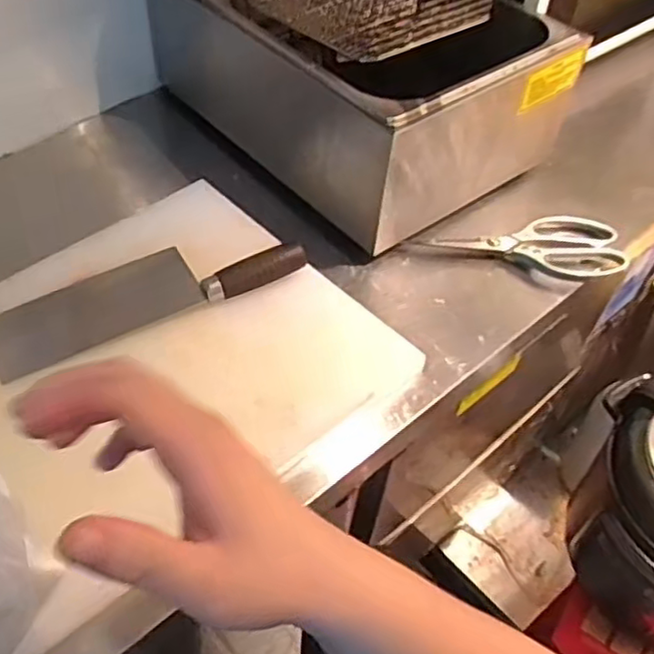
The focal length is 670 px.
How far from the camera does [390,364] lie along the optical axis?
59.9 cm

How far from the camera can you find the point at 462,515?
3.900ft

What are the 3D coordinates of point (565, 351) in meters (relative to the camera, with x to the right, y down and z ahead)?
(0.372, 0.041, 1.118)

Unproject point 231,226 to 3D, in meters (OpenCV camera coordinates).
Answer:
(-0.099, -0.102, 0.688)

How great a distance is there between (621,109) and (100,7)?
78.1 cm

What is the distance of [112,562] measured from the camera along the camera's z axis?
8.93 inches

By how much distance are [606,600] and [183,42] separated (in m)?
0.855

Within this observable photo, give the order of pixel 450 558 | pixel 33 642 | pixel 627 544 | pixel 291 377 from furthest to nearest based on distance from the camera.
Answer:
pixel 450 558, pixel 627 544, pixel 291 377, pixel 33 642

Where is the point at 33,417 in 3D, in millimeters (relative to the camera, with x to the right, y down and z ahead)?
(-126, 39, 275)

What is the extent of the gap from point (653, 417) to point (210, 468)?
64.6 cm

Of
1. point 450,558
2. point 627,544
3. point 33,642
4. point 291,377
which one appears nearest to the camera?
point 33,642

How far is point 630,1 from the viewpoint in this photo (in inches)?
40.43

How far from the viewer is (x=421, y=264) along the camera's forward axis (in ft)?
2.377

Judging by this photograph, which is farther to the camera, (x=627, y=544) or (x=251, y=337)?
(x=627, y=544)

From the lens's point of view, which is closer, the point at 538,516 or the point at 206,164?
the point at 206,164

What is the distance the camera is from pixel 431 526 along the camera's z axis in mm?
1181

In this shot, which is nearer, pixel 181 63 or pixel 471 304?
pixel 471 304

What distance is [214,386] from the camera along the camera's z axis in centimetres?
58.6

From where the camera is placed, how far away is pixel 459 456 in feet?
4.100

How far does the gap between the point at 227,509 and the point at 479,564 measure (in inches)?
38.79

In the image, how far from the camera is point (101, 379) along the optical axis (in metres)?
0.272

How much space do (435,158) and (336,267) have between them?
0.148m

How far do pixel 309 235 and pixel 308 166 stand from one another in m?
0.072
